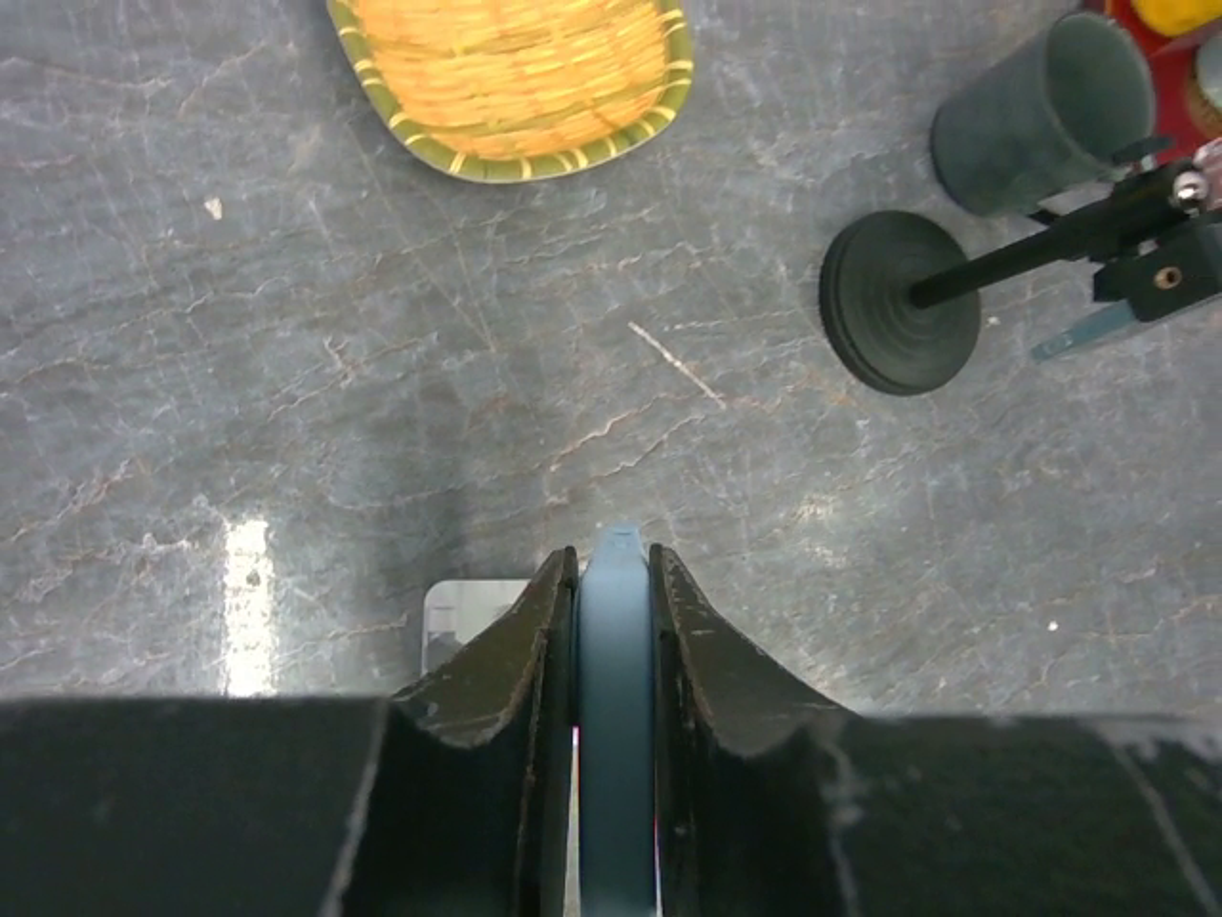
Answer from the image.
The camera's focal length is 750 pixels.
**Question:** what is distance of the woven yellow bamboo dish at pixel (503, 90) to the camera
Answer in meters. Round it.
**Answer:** Somewhere near 0.37 meters.

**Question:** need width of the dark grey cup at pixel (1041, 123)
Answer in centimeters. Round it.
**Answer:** Best guess: 8 centimeters.

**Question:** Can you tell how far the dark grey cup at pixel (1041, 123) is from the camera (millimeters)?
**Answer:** Roughly 401 millimeters from the viewpoint.

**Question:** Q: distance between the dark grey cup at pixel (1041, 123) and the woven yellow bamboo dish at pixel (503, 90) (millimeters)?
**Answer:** About 288 millimeters, straight-line.

